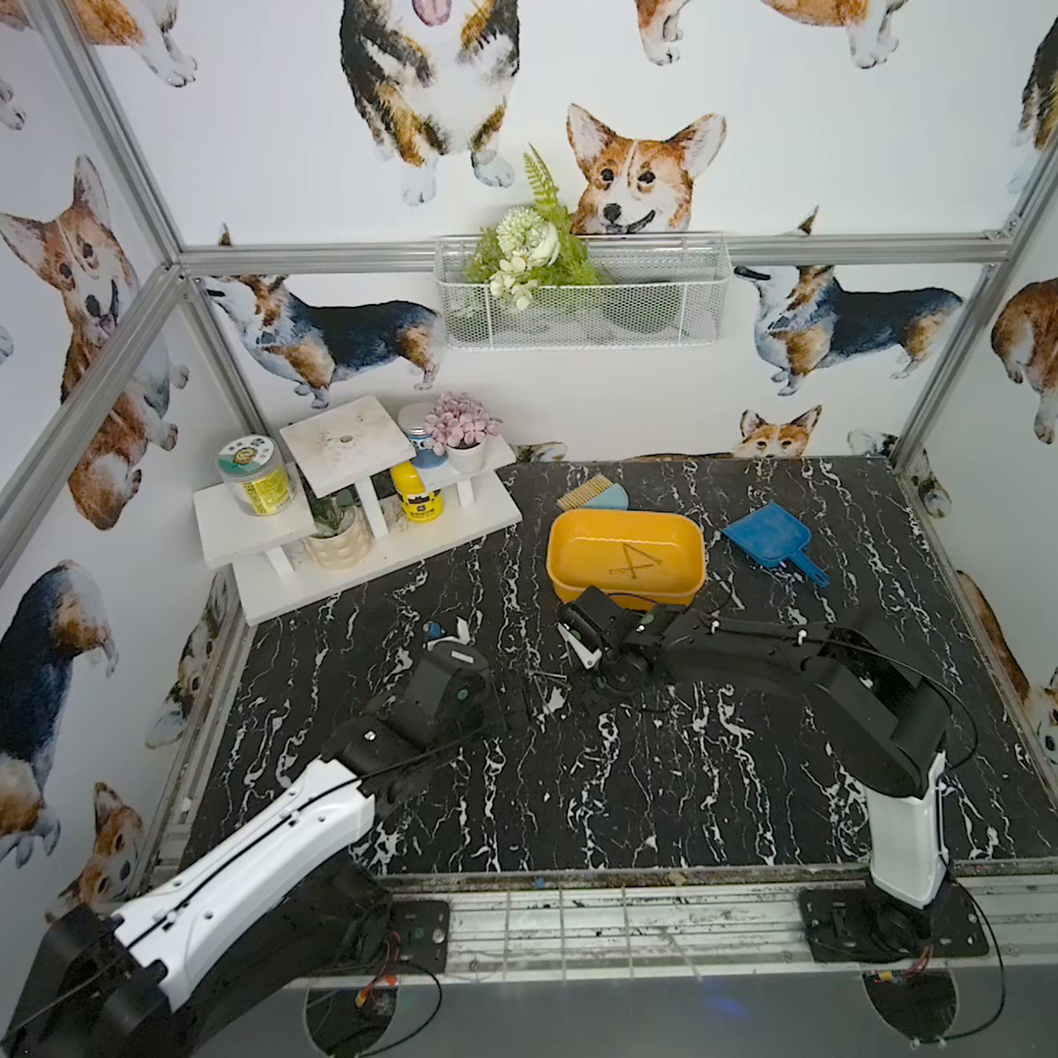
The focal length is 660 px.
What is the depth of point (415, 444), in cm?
96.9
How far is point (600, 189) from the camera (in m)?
0.900
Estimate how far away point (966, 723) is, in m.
0.917
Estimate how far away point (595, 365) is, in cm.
111.9
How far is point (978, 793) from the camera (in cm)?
85.5
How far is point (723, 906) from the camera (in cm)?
77.9
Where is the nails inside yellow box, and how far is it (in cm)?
(655, 559), 110.1 cm
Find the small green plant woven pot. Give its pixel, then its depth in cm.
(341, 535), 103.0 cm
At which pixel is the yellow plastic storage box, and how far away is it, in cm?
(649, 559), 110.0 cm
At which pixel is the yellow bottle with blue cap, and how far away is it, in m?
(420, 505), 1.095 m
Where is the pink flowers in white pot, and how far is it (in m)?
(458, 428), 0.929 m
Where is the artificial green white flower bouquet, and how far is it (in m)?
(537, 245), 0.785 m
